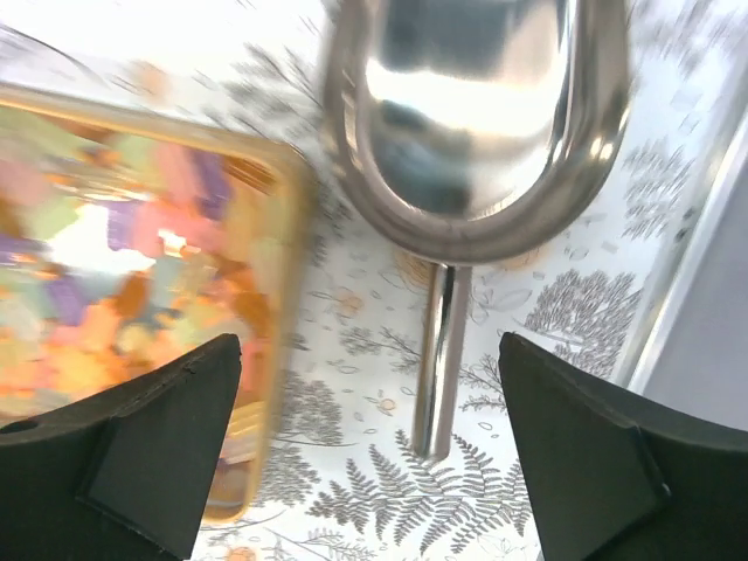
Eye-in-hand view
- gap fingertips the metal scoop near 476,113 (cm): 12.4
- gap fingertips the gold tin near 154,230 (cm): 14.0
